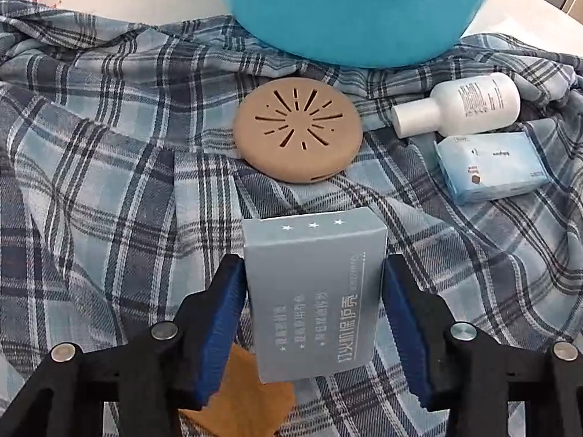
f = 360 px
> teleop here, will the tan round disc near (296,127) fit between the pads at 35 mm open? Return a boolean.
False
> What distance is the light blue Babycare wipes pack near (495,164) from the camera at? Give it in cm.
Looks like 20.8 cm.
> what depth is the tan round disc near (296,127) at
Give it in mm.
Roughly 216 mm.
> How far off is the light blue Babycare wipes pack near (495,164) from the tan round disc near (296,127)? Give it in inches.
My estimate is 5.1 in.
